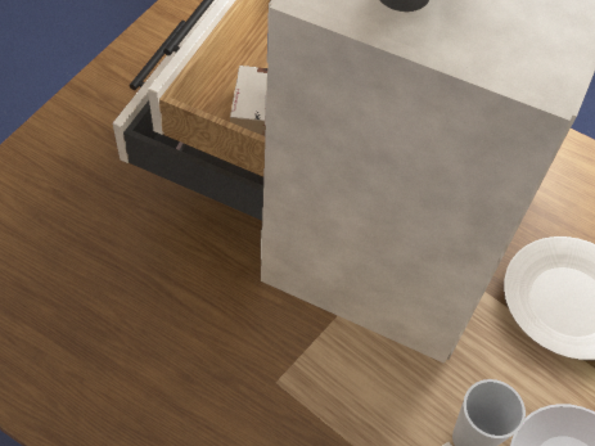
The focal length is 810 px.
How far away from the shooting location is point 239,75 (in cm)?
97.1

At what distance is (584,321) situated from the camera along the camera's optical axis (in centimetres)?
106.4

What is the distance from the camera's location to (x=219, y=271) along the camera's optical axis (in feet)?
3.548

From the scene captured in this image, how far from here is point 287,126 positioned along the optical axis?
80.2 centimetres

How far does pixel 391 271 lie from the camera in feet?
3.010

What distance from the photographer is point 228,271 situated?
1.082 meters

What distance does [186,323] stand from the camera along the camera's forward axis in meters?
1.036

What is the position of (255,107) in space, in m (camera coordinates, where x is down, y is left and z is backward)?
(-0.133, 0.049, -0.945)

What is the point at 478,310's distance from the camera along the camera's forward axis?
1070 millimetres

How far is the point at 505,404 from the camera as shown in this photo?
920 millimetres

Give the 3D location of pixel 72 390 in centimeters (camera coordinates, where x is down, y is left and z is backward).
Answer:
(20.4, 27.5, -97.7)
